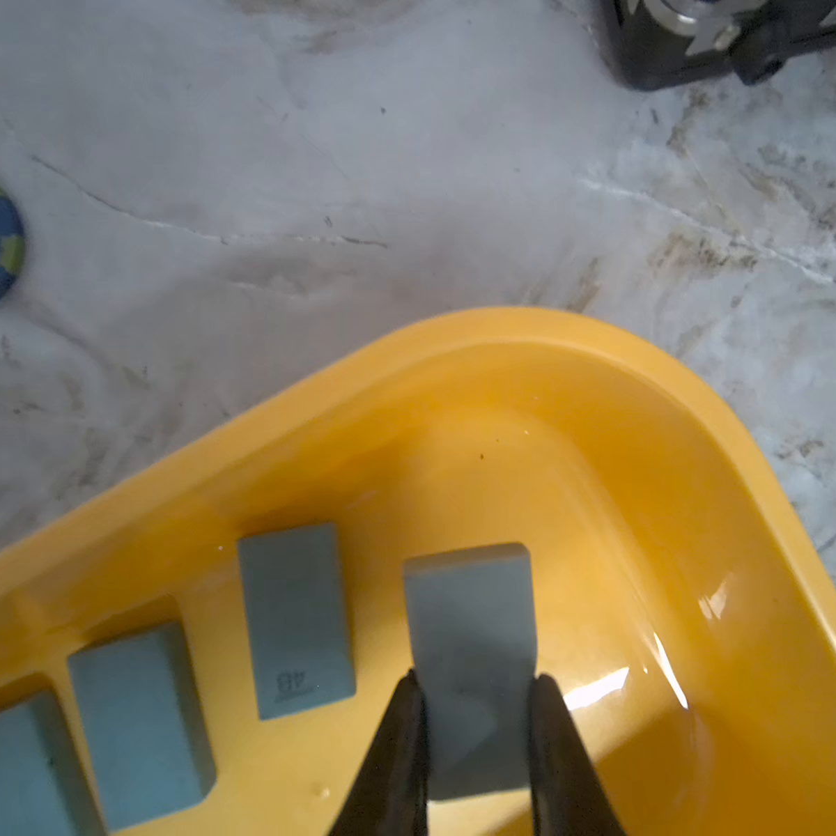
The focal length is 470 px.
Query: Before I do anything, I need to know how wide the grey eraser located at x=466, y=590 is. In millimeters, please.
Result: 22mm
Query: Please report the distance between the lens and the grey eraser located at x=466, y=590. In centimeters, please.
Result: 8.6cm
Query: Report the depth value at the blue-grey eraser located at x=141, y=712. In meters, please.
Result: 0.119m
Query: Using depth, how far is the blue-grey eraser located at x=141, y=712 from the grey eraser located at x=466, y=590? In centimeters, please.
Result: 9.8cm
